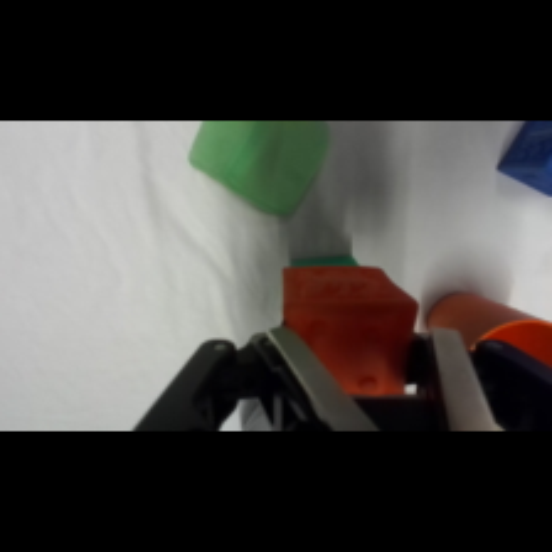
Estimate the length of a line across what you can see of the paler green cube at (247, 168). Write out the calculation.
Physical size ≈ 9.2 cm
Edges: (200, 168), (319, 168)
Apparent size = 319 - 200 = 119 px
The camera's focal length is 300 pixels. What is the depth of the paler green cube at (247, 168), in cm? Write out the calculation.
Distance from the camera = focal length * physical size / apparent size = 300 * 9.2 / 119 = 23.2 cm
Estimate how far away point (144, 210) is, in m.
0.270
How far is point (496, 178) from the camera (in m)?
0.251
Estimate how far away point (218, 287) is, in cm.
28.9
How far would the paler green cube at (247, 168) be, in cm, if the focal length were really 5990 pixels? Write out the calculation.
Distance from the camera = focal length * physical size / apparent size = 5990 * 9.2 / 119 = 463.1 cm
